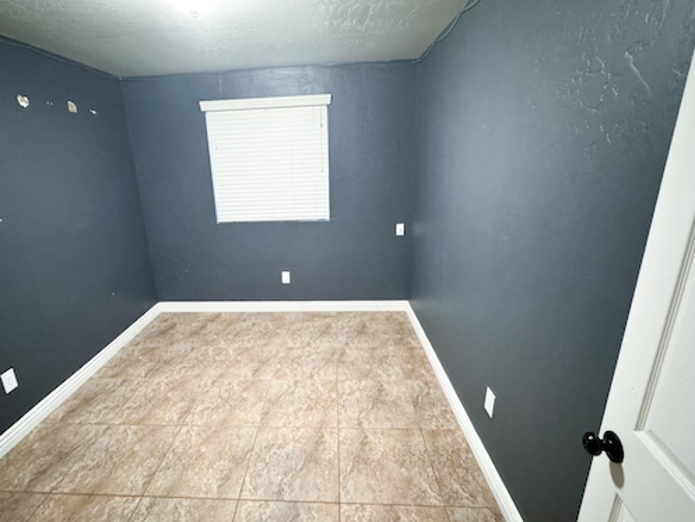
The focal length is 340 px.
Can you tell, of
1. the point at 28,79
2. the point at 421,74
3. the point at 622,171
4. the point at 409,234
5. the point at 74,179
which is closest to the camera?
the point at 622,171

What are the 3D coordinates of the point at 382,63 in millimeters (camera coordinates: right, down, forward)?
(262, -1654, 2919)

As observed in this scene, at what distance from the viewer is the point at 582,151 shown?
1072 millimetres

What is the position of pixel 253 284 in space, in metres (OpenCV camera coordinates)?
(-1.01, 0.25, 3.44)

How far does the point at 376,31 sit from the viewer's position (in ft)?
7.09

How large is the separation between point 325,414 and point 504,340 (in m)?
1.15

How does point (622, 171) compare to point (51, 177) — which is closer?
point (622, 171)

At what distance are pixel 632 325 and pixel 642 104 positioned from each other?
513mm

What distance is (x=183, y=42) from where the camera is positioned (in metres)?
2.07

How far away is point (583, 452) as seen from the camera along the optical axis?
110 centimetres

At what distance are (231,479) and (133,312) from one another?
208 centimetres

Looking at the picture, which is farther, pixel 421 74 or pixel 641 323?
pixel 421 74

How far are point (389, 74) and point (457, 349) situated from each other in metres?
2.27

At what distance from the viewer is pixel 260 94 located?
2912mm

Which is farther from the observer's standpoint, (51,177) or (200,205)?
(200,205)

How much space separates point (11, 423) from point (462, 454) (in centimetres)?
257

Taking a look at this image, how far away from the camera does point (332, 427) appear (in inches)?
78.9

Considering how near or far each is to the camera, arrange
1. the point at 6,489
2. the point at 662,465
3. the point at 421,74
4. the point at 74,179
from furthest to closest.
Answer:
the point at 421,74 > the point at 74,179 > the point at 6,489 > the point at 662,465

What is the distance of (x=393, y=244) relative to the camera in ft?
11.2

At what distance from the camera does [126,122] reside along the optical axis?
9.49 ft

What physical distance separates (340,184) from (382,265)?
91 cm

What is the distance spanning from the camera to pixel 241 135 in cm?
301

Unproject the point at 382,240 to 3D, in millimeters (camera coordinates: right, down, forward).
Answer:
(307, -204, 3382)
